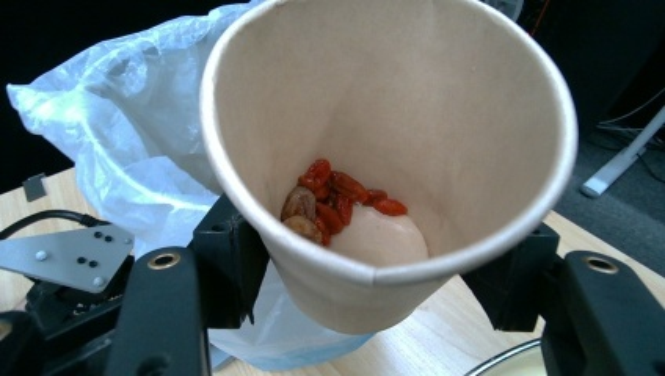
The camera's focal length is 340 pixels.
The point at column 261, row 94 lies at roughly 8.4 centimeters from the camera.
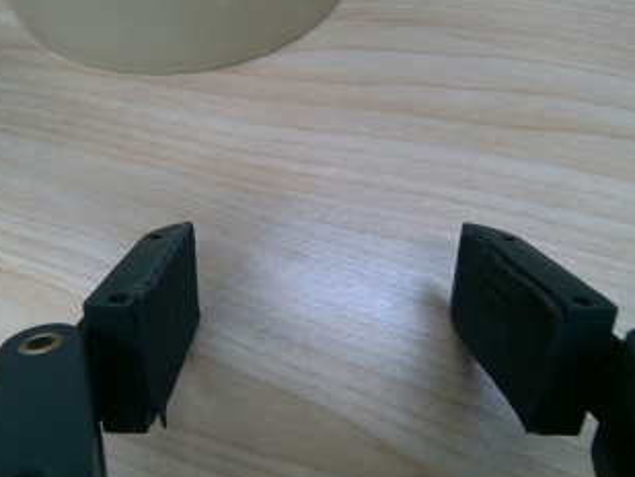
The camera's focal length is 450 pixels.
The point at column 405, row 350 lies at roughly 10.4 centimeters from the camera.
